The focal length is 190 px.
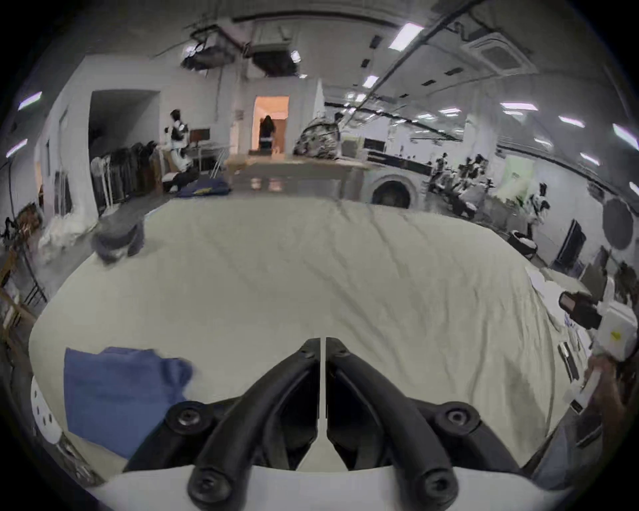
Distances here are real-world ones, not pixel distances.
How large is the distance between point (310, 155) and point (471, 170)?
432.5 centimetres

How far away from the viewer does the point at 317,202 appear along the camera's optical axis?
2.722 ft

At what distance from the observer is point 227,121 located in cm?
430.1

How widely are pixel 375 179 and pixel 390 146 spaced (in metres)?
6.873

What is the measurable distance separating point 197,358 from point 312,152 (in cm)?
125.6

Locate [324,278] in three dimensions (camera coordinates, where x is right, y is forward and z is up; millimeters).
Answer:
(9, 390, -47)

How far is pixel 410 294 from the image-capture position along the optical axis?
382 millimetres

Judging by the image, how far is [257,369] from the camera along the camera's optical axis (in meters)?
0.213

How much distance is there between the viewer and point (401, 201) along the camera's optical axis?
1.486 m

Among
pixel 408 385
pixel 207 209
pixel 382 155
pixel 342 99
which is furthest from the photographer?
pixel 342 99

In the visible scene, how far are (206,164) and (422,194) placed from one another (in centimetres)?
520.3

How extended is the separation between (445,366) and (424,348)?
0.174ft

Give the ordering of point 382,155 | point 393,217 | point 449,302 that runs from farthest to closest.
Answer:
point 382,155, point 393,217, point 449,302

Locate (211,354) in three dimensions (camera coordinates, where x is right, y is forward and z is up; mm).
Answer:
(-151, 215, -137)

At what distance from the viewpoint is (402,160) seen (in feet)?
4.167

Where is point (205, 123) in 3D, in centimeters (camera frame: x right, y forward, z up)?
(-334.1, 399.0, 387.0)

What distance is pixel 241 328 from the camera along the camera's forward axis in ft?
0.859

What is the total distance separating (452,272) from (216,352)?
1.953 ft

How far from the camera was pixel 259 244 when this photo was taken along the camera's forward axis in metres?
0.464

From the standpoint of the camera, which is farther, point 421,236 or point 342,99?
point 342,99

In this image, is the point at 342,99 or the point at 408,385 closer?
the point at 408,385

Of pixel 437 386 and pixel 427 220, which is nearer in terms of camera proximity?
pixel 437 386

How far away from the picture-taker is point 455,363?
243mm
